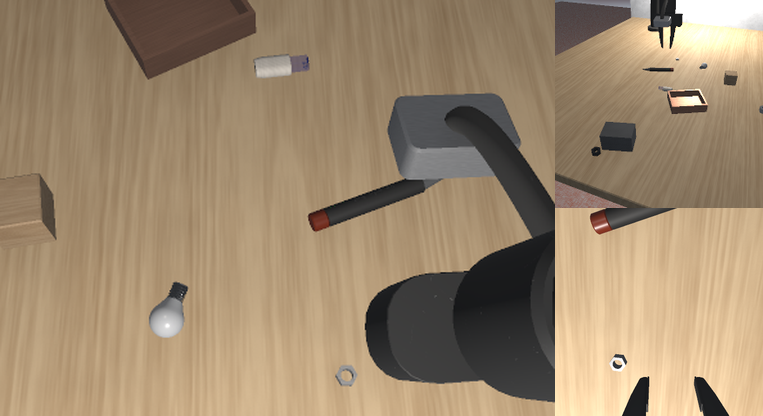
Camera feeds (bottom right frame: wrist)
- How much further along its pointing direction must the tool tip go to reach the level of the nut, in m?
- 0.046 meters.
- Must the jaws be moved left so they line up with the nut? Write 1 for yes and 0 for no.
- 1
